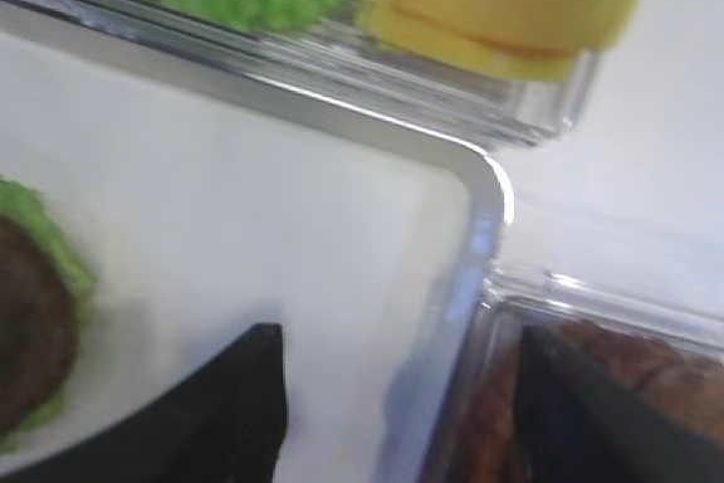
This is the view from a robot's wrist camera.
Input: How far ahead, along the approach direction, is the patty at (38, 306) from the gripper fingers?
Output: Roughly 9.9 cm ahead of the tips.
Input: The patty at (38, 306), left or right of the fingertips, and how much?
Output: Just about 13.4 cm to the left.
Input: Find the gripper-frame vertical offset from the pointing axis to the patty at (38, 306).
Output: Go 3.6 cm down.
